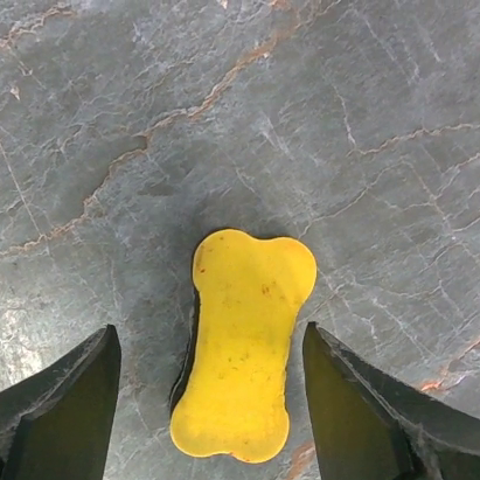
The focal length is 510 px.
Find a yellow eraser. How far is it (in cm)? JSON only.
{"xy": [251, 273], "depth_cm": 15.0}
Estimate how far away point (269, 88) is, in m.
0.165
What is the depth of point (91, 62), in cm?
16.0
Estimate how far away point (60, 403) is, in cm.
9.1
